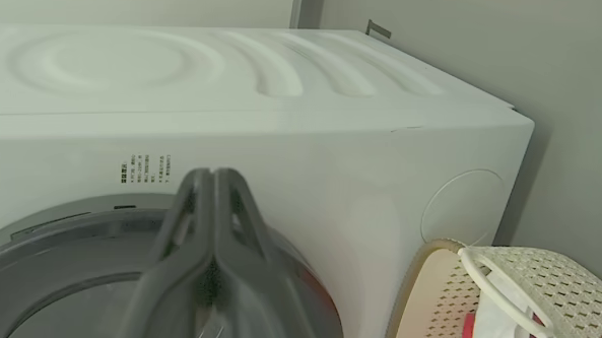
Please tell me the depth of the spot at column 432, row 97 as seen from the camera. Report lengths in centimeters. Approximately 62.0 centimeters.
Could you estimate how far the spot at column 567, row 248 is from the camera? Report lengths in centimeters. Approximately 60.5 centimeters.
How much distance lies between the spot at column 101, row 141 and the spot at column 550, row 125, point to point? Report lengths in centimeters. Approximately 50.3 centimeters.
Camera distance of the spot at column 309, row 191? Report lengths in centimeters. Approximately 52.1 centimeters.
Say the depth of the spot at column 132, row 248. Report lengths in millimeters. Approximately 452 millimeters.
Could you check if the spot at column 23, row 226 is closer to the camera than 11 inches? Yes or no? No.
